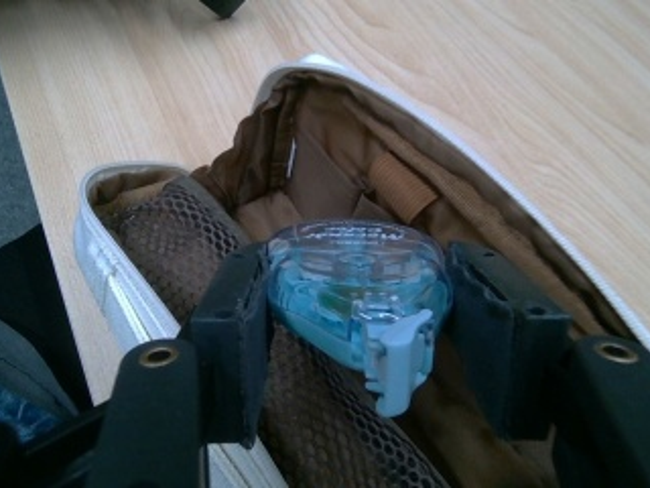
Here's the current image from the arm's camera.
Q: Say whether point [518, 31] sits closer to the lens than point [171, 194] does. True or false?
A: False
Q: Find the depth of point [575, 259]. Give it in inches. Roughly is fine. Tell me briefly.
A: Roughly 5 in from the viewpoint.
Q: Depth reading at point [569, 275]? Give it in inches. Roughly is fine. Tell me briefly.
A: About 5 in.
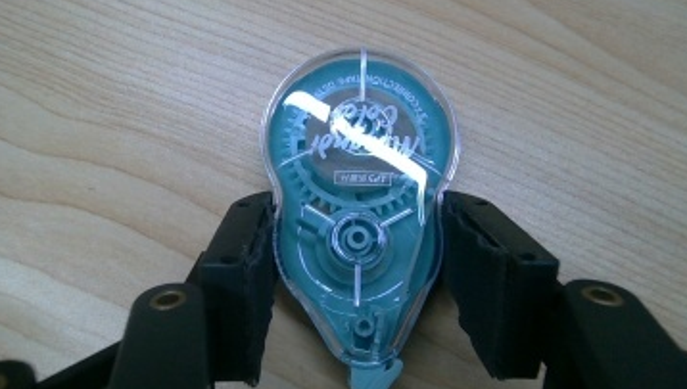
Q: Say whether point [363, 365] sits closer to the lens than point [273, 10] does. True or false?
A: True
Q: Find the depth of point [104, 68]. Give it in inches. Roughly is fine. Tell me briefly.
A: Roughly 5 in from the viewpoint.
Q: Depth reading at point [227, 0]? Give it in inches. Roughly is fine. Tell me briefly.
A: About 5 in.
